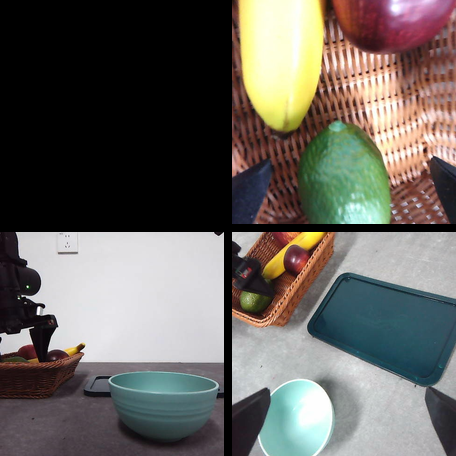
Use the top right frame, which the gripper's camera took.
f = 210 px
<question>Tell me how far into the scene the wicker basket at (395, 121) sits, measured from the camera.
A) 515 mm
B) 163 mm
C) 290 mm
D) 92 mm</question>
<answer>B</answer>
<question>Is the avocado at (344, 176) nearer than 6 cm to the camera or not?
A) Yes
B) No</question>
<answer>B</answer>
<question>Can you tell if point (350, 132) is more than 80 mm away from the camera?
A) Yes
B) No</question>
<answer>A</answer>
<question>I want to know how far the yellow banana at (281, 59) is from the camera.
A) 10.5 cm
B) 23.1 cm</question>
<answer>A</answer>
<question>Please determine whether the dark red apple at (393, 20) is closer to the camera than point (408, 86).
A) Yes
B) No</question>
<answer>A</answer>
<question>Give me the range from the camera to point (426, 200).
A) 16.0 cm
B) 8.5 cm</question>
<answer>A</answer>
